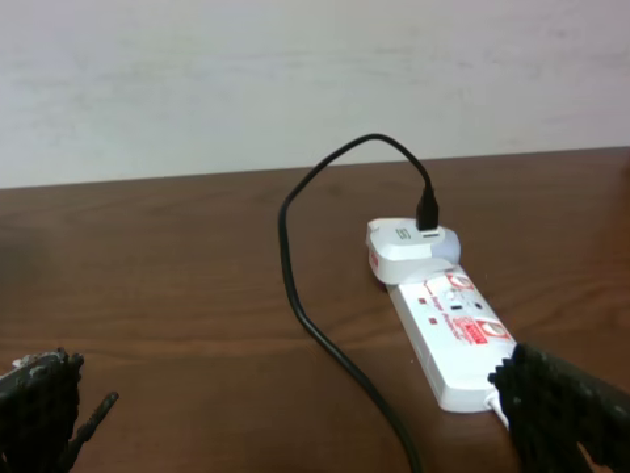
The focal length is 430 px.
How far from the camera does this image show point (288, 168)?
0.626 m

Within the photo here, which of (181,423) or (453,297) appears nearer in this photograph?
(181,423)

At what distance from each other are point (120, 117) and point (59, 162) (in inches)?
4.45

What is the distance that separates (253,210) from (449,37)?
0.340 metres

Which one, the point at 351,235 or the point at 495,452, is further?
the point at 351,235

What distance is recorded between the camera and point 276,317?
13.97 inches

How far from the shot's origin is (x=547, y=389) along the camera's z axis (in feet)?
0.277

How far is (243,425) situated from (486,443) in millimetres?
148

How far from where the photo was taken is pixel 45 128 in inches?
21.41

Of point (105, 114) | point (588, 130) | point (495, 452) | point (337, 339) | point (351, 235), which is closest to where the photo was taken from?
point (495, 452)

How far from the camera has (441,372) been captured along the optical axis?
279 mm

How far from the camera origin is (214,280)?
39.8 centimetres

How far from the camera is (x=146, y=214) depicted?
51.0cm

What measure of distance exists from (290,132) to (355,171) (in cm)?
10.7

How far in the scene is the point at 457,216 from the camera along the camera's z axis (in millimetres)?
503

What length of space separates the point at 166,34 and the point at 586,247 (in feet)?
1.735

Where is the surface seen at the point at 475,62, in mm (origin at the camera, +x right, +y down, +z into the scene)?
(214, -233, 587)

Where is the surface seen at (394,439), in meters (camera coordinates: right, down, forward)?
(0.048, 0.123, 0.263)

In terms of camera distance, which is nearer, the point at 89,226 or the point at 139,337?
the point at 139,337

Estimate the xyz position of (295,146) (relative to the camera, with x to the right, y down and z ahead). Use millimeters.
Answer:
(-28, -129, 611)

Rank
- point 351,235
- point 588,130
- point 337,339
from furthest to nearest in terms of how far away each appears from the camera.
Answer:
point 588,130 → point 351,235 → point 337,339

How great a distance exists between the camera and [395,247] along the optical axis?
1.129 feet
